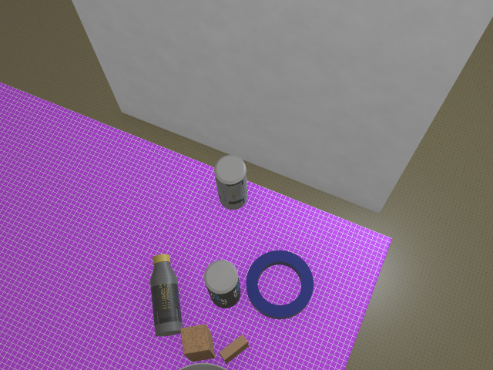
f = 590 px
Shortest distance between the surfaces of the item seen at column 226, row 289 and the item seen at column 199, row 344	5 centimetres
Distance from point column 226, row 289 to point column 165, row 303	14 centimetres
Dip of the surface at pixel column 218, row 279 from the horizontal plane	0 deg
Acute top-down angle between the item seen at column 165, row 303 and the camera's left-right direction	81 deg
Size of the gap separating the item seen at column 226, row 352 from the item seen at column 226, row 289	6 centimetres
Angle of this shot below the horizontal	68 deg
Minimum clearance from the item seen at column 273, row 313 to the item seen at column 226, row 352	5 centimetres
